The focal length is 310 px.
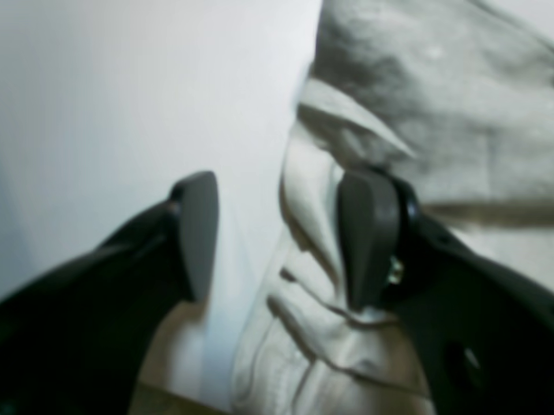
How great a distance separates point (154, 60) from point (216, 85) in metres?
0.026

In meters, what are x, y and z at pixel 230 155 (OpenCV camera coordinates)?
(-0.018, -0.020, 0.120)

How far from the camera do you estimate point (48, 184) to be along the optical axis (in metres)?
0.128

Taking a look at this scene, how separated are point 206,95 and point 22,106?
78 mm

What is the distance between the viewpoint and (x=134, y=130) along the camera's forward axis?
4.87 inches

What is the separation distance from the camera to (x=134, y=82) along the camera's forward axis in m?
0.123

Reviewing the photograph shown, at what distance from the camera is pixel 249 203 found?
0.120 m

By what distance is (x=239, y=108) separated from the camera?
0.389ft

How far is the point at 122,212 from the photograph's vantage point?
0.409ft

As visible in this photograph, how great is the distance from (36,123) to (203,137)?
0.231 feet

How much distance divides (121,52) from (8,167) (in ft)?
0.219

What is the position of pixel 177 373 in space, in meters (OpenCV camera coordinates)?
(-0.039, 0.066, 0.124)

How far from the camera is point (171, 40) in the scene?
120 millimetres

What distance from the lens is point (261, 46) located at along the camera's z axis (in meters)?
0.116
